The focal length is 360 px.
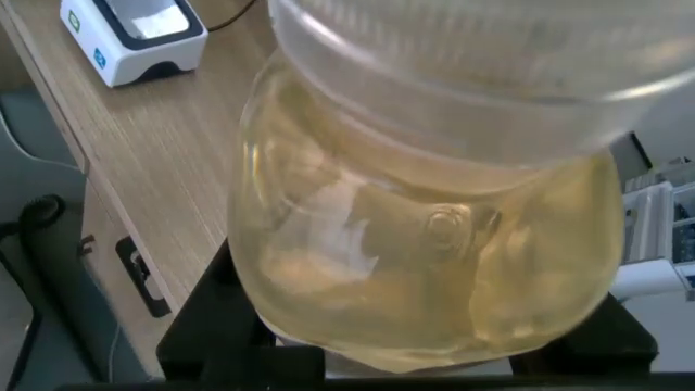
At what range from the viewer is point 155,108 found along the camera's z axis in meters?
0.426

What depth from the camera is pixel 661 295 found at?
77.84 inches

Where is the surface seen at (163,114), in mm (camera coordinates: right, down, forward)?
(-222, -96, 429)

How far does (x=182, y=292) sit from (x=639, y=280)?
2.529 metres

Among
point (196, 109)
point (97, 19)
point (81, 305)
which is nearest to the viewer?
point (97, 19)

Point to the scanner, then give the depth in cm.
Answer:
(137,32), 37.9 cm

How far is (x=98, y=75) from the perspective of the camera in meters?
0.396

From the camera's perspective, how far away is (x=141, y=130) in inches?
16.00

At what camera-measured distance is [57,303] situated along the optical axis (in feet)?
2.695

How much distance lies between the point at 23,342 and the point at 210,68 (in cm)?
77.1

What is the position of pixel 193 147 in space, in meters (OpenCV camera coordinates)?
(-0.189, -0.058, 0.440)

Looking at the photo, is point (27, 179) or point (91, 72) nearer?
point (91, 72)

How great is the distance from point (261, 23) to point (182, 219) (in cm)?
37.3

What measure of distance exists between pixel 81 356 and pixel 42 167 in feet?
1.566

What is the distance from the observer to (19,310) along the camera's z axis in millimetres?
786

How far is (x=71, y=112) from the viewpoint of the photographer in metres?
0.367

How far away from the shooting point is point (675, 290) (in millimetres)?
1980

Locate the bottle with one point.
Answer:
[422, 227]

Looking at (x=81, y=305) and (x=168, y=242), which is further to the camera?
(x=81, y=305)
